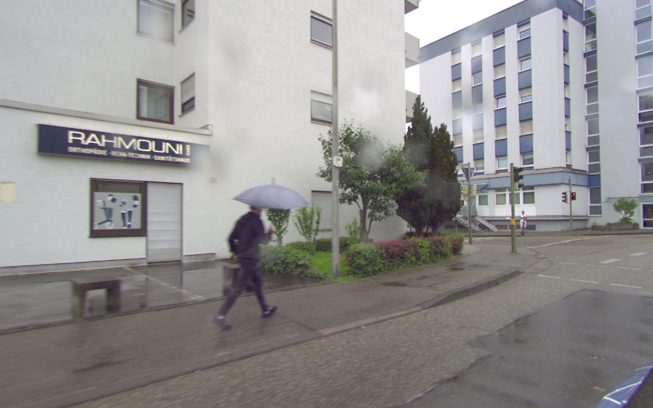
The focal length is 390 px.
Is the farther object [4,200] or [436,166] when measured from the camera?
[436,166]

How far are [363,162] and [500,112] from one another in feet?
98.7

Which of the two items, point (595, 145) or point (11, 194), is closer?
point (11, 194)

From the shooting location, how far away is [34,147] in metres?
8.12

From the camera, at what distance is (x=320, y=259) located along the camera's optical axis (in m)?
9.96

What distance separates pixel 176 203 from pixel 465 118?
117ft

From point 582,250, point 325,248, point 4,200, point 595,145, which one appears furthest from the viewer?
point 595,145

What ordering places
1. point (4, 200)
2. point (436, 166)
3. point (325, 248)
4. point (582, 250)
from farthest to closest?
point (582, 250) → point (436, 166) → point (325, 248) → point (4, 200)

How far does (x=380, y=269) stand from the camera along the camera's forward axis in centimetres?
881

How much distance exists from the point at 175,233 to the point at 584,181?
3602 centimetres

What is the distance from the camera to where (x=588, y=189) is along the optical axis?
3563 cm

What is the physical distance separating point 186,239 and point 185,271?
818 mm

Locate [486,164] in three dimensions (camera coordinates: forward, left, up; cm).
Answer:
(3786, -1519, 362)

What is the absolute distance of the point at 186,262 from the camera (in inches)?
405

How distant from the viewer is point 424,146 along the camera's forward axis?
1301 cm

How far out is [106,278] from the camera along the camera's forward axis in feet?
29.4

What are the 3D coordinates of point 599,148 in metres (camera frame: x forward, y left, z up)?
(35.67, -24.01, 4.75)

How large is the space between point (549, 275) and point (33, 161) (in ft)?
38.3

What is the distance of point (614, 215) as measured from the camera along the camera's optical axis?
1359 inches

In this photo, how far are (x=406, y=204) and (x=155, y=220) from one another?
8109 mm

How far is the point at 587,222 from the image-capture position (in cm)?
3564

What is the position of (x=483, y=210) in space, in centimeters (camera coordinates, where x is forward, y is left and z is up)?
(3843, -1512, -57)

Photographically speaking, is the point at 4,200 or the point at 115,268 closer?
the point at 4,200
